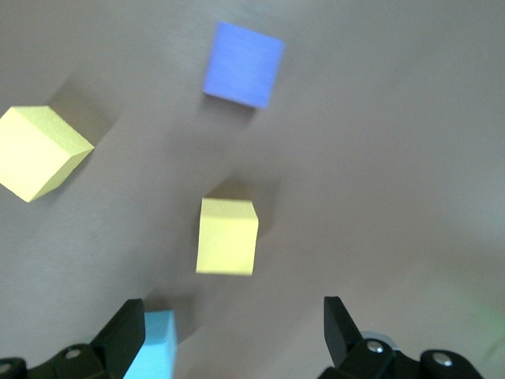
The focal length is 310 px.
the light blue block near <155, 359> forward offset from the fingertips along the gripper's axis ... 168 mm
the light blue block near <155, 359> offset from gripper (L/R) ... Left 101 mm
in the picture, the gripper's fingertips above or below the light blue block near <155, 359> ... Above
